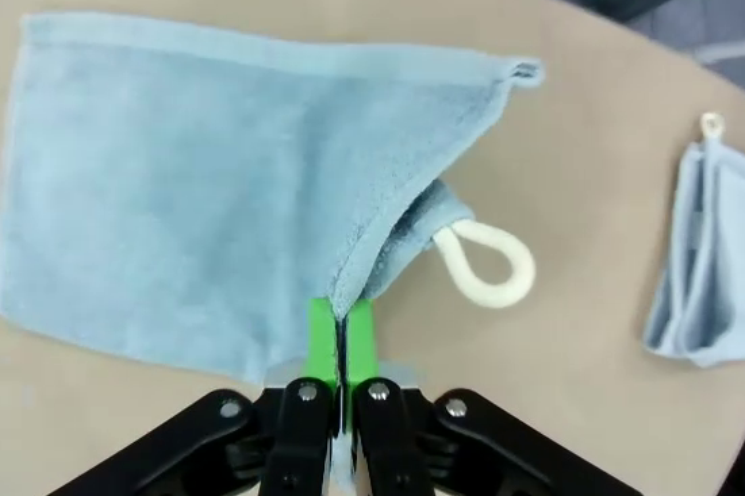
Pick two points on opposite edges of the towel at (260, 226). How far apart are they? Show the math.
True size: about 21.0 cm
Edge pixels: (245, 381), (279, 40)
Size in pixels = sqrt((279 - 245)^2 + (381 - 40)^2) = 343 px
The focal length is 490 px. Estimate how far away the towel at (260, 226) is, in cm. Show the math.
Depth = focal length * true size / size in pixels = 490 * 21.0 / 343 = 30.0 cm
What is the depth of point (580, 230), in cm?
30.6
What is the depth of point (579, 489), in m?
0.07
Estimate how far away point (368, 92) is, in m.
0.27
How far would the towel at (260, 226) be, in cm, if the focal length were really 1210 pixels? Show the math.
Depth = focal length * true size / size in pixels = 1210 * 21.0 / 343 = 74.1 cm
